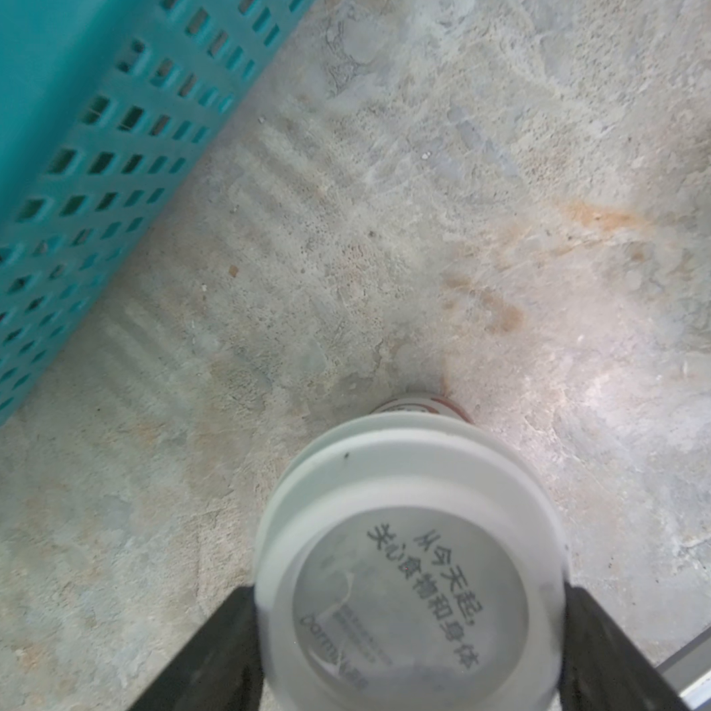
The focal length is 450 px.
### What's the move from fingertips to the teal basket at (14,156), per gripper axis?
55 mm left / 82 mm up / 4 mm forward

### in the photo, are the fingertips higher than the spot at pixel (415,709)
yes

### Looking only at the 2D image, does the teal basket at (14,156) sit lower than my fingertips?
no

